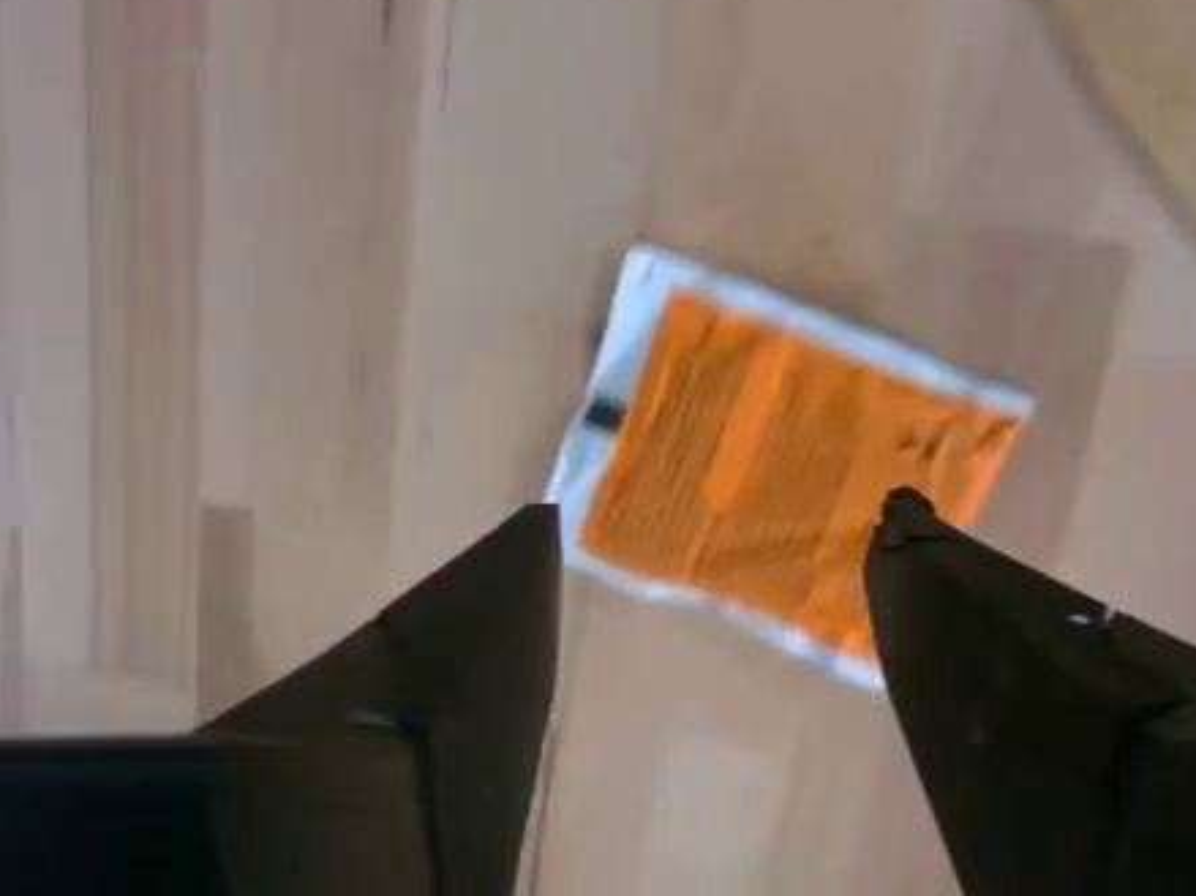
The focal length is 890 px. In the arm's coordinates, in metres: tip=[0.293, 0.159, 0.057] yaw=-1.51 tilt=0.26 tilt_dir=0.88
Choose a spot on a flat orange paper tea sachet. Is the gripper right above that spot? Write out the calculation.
Flat orange paper tea sachet: pixel (783, 480)
Going straight down, the gripper lands at: (760, 439)
Gap right in the image ≈ 0.005 m
Gap up in the image ≈ -0.007 m
Image right, in the arm's axes = (cos(yaw), sin(yaw)) = (cos(-1.51), sin(-1.51)) = (0.061, -0.998)
Image up, in the arm's axes = (-sin(yaw), cos(yaw)) = (0.998, 0.061)
Move = gap right × image right + gap up × image up = 0.005 × (0.061, -0.998) + (-0.007) × (0.998, 0.061) = (-0.007, -0.005) m
Target = tip + move = (0.293, 0.159) + (-0.007, -0.005) = (0.286, 0.154) m
Distance to move = √((-0.007)² + (-0.005)²) = 0.009 m
Lined up (within 0.02 m)? 0.009 < 0.02, so yes
